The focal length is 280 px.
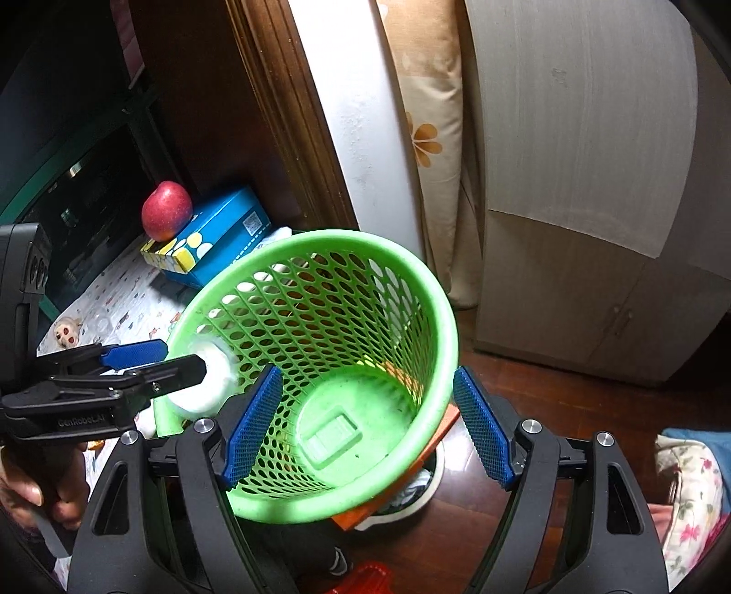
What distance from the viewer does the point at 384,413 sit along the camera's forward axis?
39.2 centimetres

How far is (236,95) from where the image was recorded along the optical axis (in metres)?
0.262

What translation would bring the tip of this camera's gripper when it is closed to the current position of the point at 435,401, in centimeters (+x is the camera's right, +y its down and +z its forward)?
(3.7, 2.4, 1.9)

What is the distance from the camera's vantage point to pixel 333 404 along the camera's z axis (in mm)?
412

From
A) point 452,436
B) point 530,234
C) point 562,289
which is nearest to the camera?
point 530,234

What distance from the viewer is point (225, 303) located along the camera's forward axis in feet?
0.970

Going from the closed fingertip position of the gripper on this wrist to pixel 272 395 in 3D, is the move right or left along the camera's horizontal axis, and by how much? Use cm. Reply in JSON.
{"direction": "left", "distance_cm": 3.9}

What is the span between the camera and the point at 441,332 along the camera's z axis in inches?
7.11

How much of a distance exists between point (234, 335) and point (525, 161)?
0.490 m

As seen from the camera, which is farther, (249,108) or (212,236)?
(212,236)

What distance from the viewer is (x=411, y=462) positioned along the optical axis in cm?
13.0

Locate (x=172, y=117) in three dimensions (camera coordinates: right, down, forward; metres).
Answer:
(-0.358, -0.326, 0.344)

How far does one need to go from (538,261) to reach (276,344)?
19.67 inches

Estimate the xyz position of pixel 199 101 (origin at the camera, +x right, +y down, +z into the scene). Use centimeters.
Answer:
(-25.2, -29.1, 29.1)

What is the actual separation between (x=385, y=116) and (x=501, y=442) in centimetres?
59.8

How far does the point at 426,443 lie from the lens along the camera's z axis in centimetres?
13.5

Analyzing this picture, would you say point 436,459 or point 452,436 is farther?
point 452,436

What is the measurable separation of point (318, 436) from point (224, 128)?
0.475 meters

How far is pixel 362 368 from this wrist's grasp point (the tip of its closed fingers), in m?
0.315

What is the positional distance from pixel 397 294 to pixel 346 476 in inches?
10.45

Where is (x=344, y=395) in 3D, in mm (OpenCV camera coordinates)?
(-37, 157, 421)

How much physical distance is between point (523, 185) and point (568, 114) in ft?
0.510

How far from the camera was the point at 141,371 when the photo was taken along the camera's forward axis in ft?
0.353

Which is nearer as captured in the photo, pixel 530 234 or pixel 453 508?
pixel 530 234

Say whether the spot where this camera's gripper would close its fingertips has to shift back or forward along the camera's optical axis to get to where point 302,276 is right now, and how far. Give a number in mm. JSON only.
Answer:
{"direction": "forward", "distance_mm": 197}

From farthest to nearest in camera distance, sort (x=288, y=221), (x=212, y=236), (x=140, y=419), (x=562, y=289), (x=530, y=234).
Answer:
(x=562, y=289), (x=530, y=234), (x=288, y=221), (x=212, y=236), (x=140, y=419)

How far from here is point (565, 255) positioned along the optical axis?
1.439 ft
